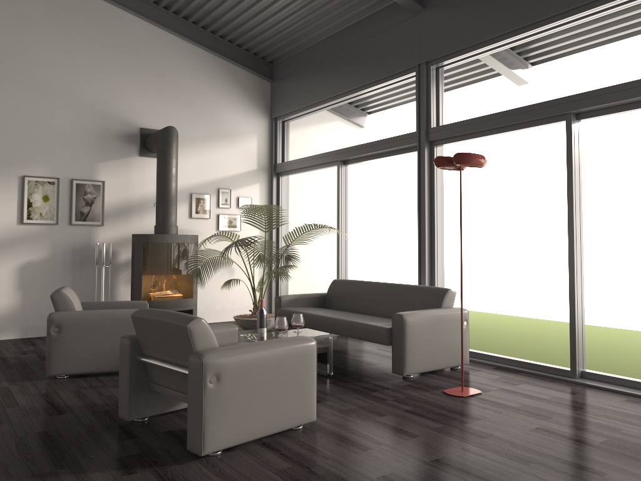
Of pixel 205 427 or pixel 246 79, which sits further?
pixel 246 79

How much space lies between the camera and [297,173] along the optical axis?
26.9 ft

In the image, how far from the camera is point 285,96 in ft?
27.1

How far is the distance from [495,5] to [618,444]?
3895 millimetres

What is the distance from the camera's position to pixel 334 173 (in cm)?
930

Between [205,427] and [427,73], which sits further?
[427,73]

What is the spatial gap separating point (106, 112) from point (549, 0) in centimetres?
536

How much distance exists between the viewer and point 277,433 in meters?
3.25

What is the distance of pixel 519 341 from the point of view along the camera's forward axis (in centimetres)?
648

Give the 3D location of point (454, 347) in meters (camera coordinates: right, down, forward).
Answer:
(1.18, 1.13, 4.90)

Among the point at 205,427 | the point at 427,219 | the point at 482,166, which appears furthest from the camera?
the point at 427,219

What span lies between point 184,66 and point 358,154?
115 inches

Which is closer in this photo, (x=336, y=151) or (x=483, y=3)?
(x=483, y=3)

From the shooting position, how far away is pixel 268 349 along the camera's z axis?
313 centimetres

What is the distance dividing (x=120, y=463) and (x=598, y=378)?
12.0 feet

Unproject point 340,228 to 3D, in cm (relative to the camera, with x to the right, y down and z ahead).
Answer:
(27, 13, 724)

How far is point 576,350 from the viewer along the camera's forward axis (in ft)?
14.9

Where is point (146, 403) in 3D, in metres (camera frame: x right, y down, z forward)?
(-1.08, 1.14, 3.44)

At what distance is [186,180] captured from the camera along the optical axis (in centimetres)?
780

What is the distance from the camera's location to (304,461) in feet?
9.24

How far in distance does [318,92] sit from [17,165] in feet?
12.7

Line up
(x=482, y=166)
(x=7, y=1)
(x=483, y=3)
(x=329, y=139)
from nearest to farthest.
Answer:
(x=482, y=166) < (x=483, y=3) < (x=7, y=1) < (x=329, y=139)

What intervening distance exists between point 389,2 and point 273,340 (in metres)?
4.65
